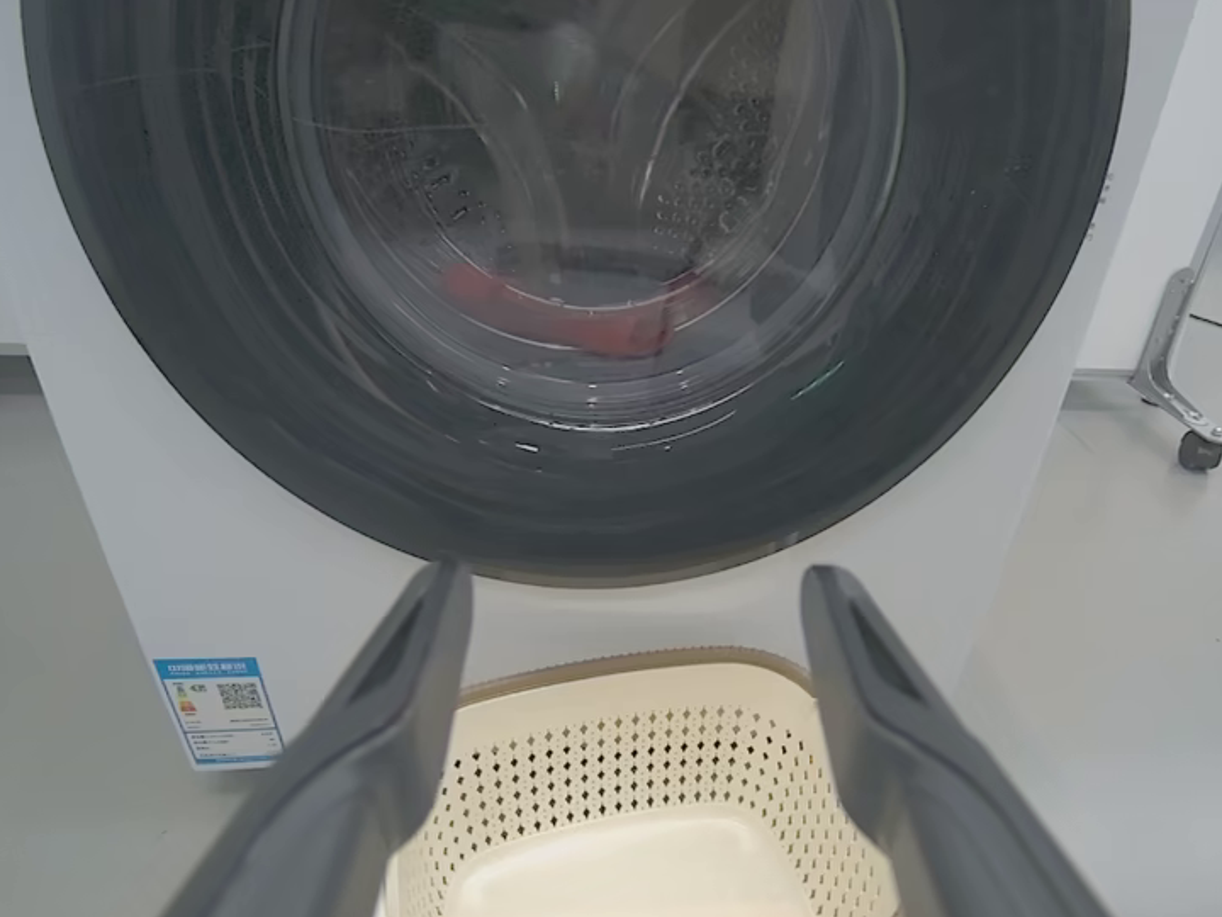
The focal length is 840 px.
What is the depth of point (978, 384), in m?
0.424
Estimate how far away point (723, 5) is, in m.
0.396
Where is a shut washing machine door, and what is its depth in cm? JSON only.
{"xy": [574, 177], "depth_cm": 45.4}
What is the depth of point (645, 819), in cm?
57.1
